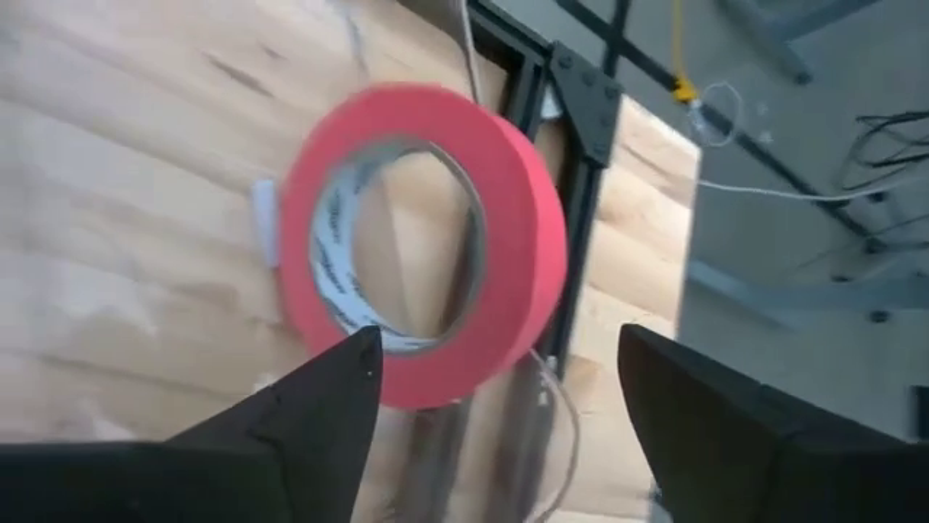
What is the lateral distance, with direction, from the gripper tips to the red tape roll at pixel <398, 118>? 3.3 cm left
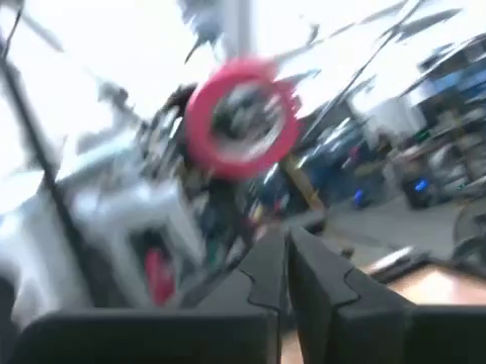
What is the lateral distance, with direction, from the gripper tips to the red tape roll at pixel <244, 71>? 2.1 cm left
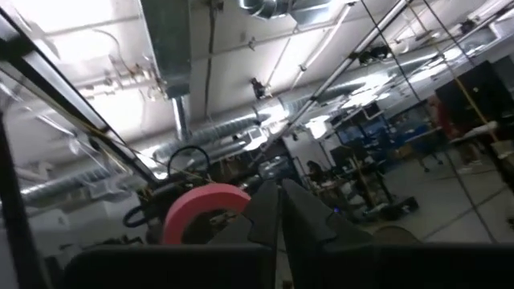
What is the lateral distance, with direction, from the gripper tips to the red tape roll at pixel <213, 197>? 5.8 cm left
